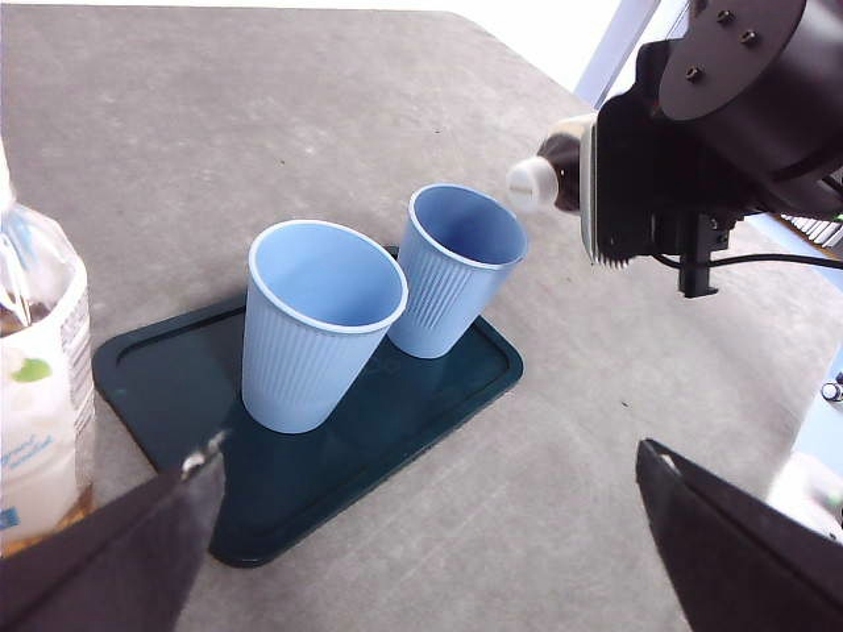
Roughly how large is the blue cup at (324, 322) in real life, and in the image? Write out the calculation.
True size ≈ 12.1 cm
Endpoints: (318, 424), (331, 224)
Size in the image = √((331 - 318)² + (424 - 224)²) = 200 px
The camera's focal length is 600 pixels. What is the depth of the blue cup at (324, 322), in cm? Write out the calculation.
Depth = focal length × true size / size in the image = 600 × 12.1 / 200 = 36.3 cm
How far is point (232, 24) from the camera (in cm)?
73.8
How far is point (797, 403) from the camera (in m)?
0.60
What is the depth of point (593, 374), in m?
0.52
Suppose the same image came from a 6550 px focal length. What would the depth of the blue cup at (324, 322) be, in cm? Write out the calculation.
Depth = focal length × true size / size in the image = 6550 × 12.1 / 200 = 396.3 cm
